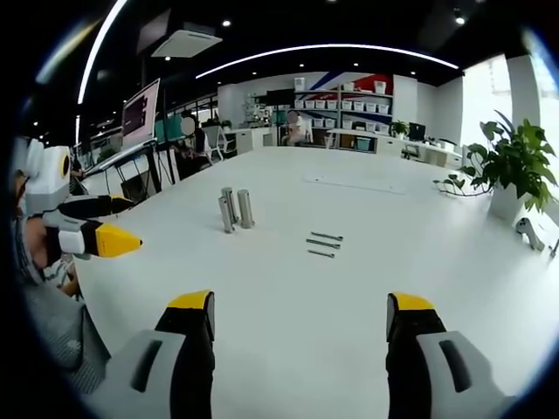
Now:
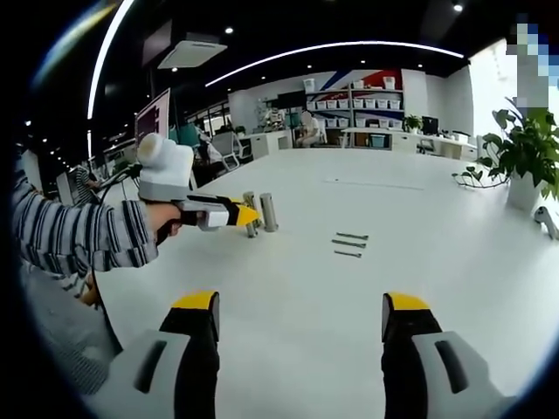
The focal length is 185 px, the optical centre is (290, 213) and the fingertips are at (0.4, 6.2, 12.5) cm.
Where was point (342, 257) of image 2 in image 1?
[316, 257]
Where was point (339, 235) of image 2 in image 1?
[314, 234]
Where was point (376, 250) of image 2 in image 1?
[351, 252]
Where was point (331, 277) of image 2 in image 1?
[303, 276]
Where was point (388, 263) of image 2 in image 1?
[362, 265]
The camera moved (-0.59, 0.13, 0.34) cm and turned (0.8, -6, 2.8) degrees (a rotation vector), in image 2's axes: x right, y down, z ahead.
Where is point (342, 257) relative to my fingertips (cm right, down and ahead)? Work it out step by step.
Same point in image 1: (316, 257)
Lens distortion: small
With the camera's turn undone = (316, 257) rotated by (-0.8, 6, -2.8) degrees = (339, 259)
Parallax in x = 339 - 342 = -3 px, too small to triangulate
Estimated depth ≈ 23.9 cm
Right of the camera ≈ 7.1 cm
Down from the camera ≈ 5.9 cm
Offset = (right, down, depth) - fingertips = (7.1, 5.9, 23.9) - (0.4, 6.2, 12.5) = (6.7, -0.3, 11.4) cm
If I closed now, would that point be between the fingertips? no
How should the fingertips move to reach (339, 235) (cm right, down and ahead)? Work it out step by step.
Same point in image 1: (314, 234)
Lens distortion: small
With the camera's turn undone = (314, 234) rotated by (-0.8, 6, -2.8) degrees = (335, 235)
Parallax in x = 335 - 339 = -4 px, too small to triangulate
Estimated depth ≈ 28.5 cm
Right of the camera ≈ 7.7 cm
Down from the camera ≈ 3.4 cm
Offset = (right, down, depth) - fingertips = (7.7, 3.4, 28.5) - (0.4, 6.2, 12.5) = (7.3, -2.8, 16.0) cm
If I closed now, would that point be between the fingertips? no
